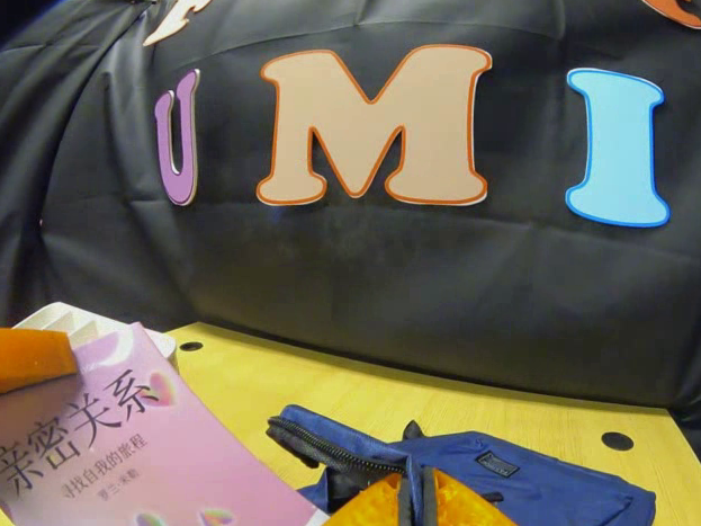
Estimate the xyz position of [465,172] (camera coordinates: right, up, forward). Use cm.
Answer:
(17.6, 17.0, 54.1)

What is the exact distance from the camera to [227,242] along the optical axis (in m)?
0.77

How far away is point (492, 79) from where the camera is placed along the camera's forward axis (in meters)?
0.47

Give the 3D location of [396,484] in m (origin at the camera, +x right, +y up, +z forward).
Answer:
(0.014, -0.092, 0.108)

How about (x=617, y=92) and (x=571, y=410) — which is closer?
(x=617, y=92)

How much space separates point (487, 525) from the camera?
7.1cm

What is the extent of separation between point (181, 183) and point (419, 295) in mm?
600

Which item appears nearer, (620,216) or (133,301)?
(620,216)

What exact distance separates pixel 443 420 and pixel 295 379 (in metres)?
0.29

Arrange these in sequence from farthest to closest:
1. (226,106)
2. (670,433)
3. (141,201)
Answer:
(141,201) > (226,106) > (670,433)

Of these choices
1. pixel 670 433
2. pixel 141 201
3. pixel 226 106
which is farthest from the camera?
pixel 141 201

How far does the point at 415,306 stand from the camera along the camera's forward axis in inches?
25.10

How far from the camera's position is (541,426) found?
0.46 m

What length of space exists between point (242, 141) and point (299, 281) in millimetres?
350

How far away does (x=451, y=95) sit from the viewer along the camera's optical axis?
0.51 meters

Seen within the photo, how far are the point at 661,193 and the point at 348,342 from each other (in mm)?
667

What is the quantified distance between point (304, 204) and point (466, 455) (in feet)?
1.80

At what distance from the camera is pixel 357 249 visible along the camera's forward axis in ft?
2.15

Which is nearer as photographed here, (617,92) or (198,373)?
(617,92)

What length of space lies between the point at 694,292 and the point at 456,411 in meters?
0.49

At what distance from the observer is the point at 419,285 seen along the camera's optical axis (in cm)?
62.4

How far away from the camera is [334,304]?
706 millimetres

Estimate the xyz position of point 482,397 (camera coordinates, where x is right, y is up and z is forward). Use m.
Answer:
(0.238, -0.276, 0.579)
